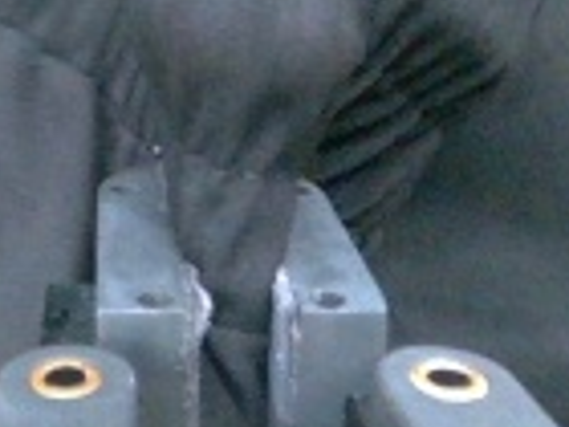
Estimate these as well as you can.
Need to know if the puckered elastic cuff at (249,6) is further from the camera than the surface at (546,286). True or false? false
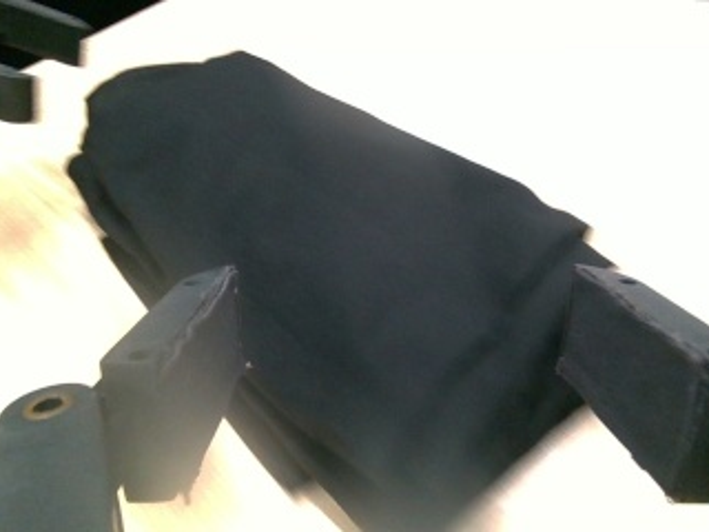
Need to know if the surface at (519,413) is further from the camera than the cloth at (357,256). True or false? false
